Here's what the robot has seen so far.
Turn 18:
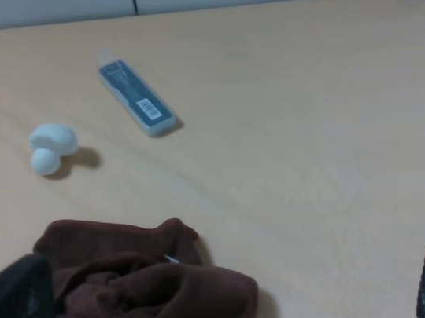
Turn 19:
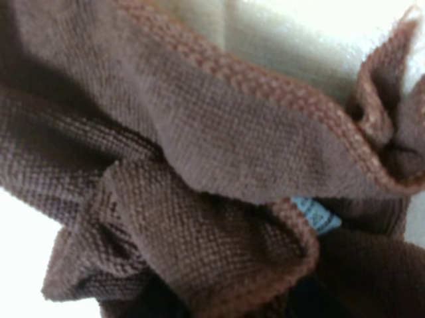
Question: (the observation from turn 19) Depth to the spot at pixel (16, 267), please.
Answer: 15.6 cm

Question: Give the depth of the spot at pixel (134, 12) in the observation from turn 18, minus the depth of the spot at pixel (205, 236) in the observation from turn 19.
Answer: 55.8 cm

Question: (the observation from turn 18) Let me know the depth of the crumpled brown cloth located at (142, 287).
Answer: 34.0 cm

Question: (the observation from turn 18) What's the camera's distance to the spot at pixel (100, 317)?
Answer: 33.0 cm

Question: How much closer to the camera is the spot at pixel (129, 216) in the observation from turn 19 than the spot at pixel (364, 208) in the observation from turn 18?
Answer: 33.4 cm

